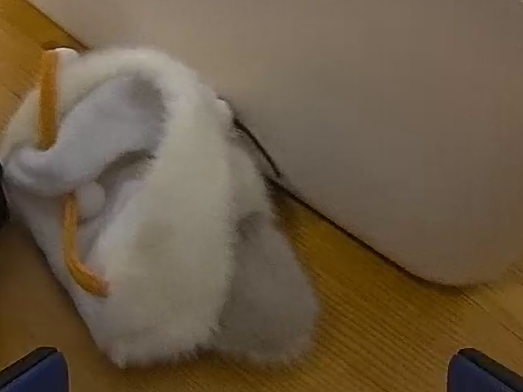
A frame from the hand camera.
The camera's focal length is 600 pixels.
is the fluffy pouch at pixel 162,205 over 4 centimeters wide
A. Yes B. No
-> A
What's the distance to the fluffy pouch at pixel 162,205 from the camera position?
A. 24 centimeters B. 15 centimeters
-> B
